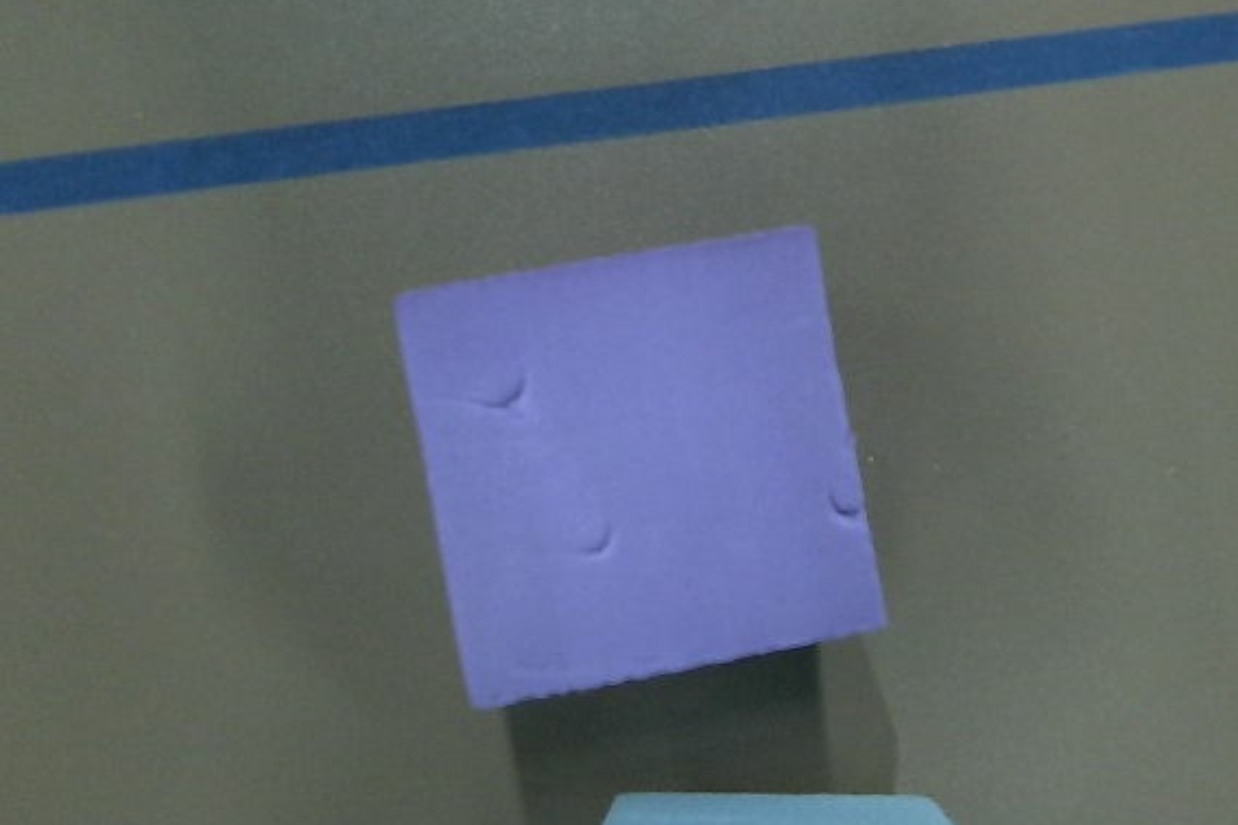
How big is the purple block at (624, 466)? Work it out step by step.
Physical span ≈ 6.0 cm
Opposite edges: (432, 502), (847, 426)
Apparent span = √((847 - 432)² + (502 - 426)²) = 422 px
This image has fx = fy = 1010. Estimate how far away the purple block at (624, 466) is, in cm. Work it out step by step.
Depth = focal length · physical span / apparent span = 1010 · 6.0 / 422 = 14.4 cm
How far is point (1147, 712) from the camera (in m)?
0.214
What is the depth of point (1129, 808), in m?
0.214
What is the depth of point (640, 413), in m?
0.144
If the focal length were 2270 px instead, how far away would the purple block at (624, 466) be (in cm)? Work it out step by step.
Depth = focal length · physical span / apparent span = 2270 · 6.0 / 422 = 32.3 cm
